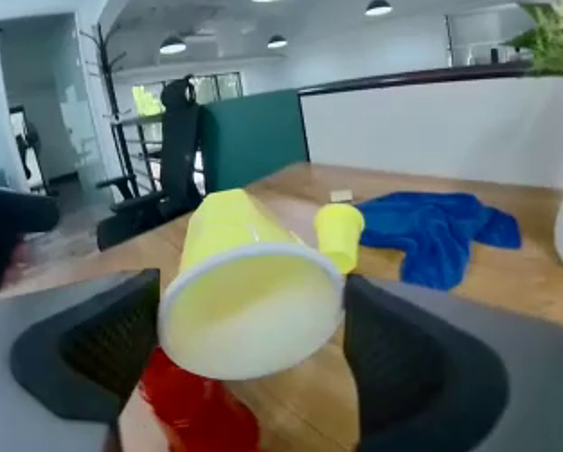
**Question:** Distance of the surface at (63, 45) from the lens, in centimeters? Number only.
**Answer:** 210.3

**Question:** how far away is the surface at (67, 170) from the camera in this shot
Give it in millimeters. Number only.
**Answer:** 3843

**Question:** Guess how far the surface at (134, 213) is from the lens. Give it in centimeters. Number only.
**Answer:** 137.7

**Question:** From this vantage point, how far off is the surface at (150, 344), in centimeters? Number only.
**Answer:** 8.9

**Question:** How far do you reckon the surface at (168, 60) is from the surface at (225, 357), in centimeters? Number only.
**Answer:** 567.0

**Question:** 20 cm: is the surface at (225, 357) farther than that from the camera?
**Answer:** Nope

